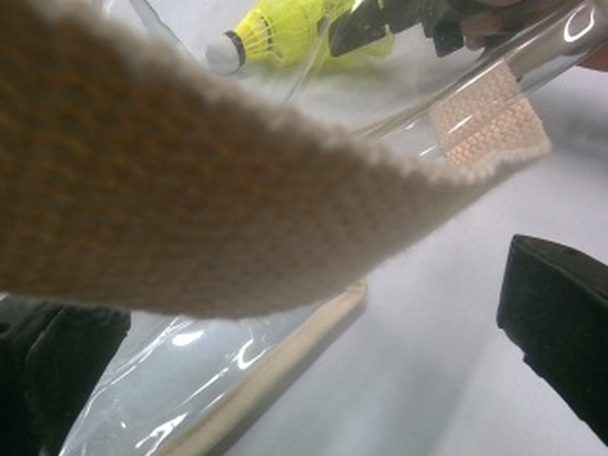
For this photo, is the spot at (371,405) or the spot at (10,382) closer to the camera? spot at (10,382)
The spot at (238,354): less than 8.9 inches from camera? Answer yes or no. yes
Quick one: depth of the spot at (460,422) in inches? 6.2
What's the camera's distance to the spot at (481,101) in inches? 4.9
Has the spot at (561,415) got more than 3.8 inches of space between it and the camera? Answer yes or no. yes
